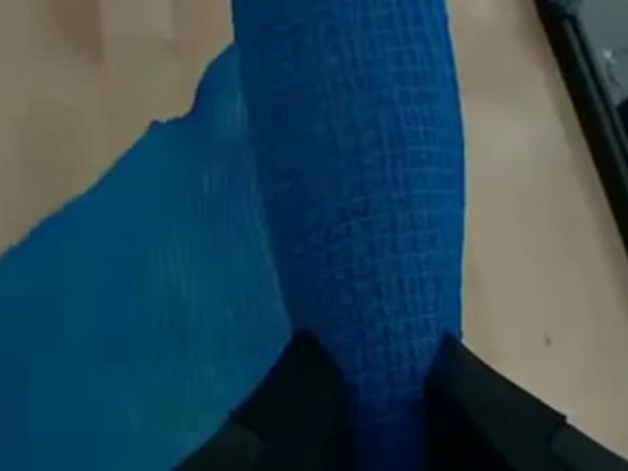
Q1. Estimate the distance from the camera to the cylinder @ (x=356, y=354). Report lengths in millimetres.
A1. 94

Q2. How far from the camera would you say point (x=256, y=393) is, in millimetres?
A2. 80

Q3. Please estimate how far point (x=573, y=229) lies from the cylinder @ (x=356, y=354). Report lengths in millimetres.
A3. 417

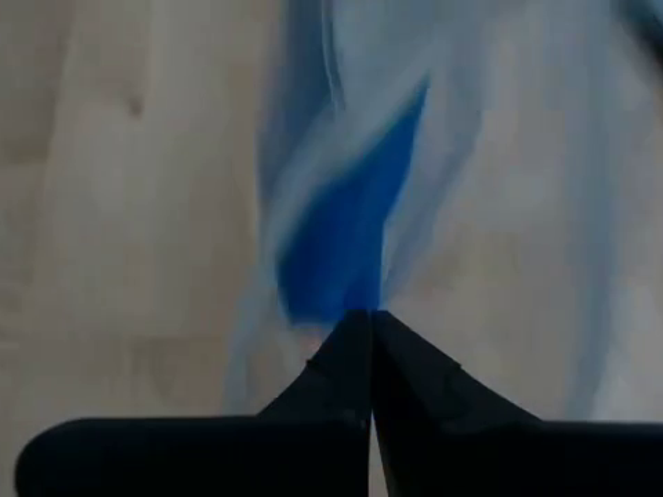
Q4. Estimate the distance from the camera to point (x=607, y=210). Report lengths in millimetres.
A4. 316

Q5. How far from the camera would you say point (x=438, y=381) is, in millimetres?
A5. 69

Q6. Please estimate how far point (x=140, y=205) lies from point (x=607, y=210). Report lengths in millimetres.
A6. 304

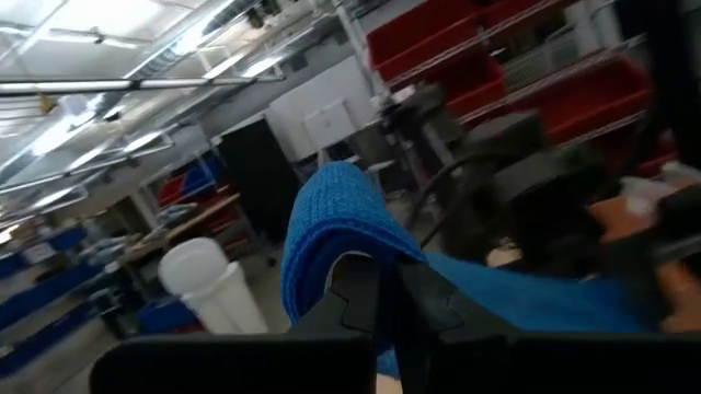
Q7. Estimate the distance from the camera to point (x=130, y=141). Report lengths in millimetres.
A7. 5507

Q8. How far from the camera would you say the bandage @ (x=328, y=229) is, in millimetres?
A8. 91

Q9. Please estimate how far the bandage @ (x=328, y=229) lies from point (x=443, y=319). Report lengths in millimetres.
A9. 38

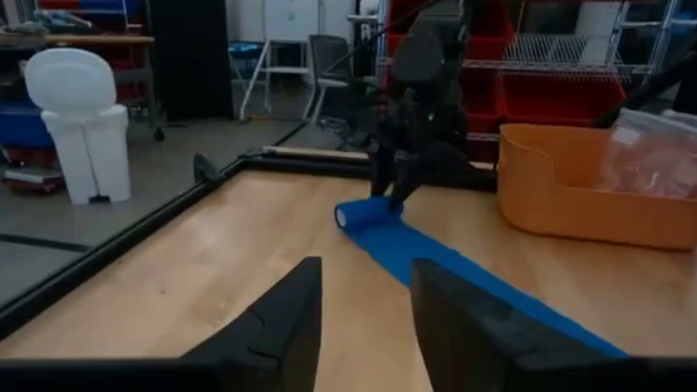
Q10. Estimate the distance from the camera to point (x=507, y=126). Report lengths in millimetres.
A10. 657

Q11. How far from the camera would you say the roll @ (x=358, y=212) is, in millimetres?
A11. 554

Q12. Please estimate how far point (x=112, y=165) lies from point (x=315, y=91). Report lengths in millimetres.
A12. 1537

